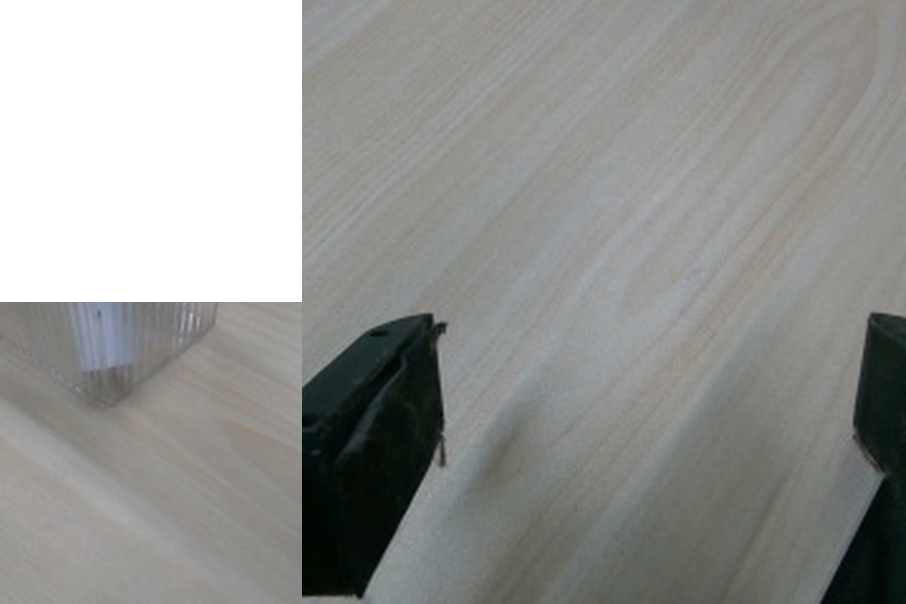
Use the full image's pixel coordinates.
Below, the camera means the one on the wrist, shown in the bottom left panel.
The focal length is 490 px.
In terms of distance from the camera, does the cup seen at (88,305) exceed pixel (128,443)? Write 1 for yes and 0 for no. 0
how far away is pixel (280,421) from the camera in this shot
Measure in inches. 8.5 inches
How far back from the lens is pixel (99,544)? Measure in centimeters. 18.0 centimeters
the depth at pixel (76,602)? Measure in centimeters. 16.6 centimeters
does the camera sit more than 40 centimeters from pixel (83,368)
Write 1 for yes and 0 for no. 0
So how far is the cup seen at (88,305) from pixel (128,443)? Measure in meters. 0.060 meters
